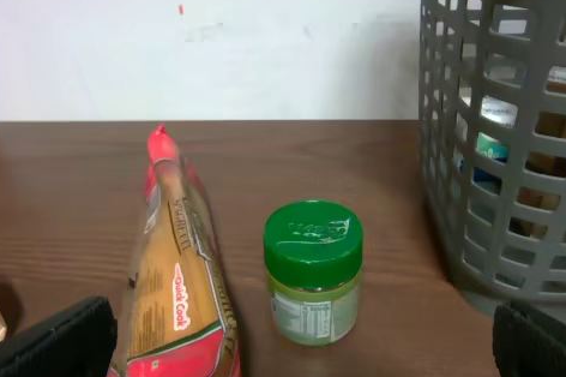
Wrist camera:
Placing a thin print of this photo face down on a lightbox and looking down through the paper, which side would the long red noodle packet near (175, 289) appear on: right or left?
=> right
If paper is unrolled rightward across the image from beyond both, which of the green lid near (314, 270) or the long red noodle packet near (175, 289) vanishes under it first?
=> the long red noodle packet
